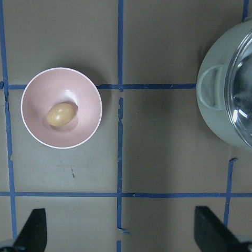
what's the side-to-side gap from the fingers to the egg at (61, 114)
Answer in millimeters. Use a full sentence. Centering the tool tip on the egg at (61, 114) calls for a sideways translation of 88 mm left.
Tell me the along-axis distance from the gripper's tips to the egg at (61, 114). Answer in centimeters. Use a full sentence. The approach depth from the fingertips to the egg at (61, 114) is about 32.0 cm.
